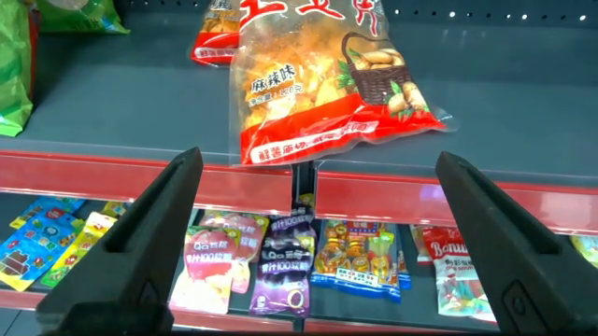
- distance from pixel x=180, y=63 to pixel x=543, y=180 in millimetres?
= 383
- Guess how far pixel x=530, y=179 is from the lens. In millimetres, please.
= 240
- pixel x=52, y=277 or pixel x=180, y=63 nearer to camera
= pixel x=180, y=63
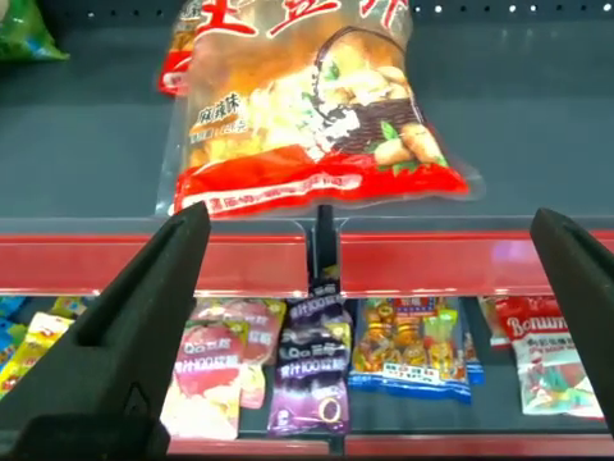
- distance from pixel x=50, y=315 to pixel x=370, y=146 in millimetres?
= 561
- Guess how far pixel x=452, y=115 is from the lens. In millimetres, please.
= 305
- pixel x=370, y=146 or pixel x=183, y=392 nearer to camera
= pixel x=370, y=146
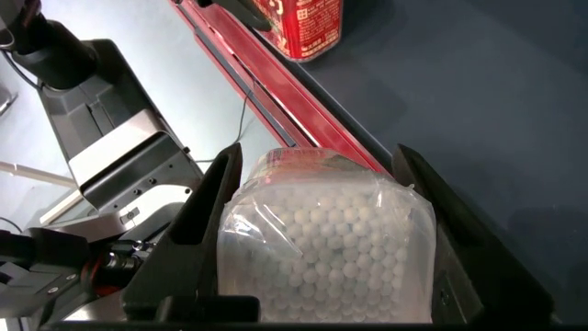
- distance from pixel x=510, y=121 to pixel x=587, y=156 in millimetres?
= 46
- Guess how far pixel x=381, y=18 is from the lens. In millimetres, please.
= 255
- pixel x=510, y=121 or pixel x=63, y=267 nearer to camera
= pixel x=510, y=121
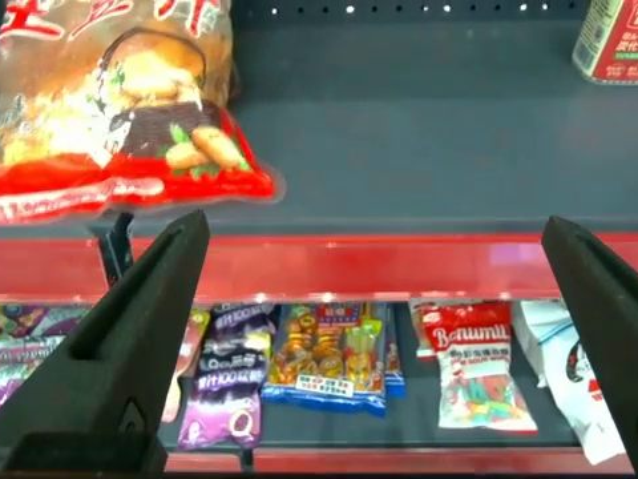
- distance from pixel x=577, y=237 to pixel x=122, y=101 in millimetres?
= 234
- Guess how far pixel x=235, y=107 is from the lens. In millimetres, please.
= 337
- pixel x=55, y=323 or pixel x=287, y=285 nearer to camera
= pixel x=287, y=285
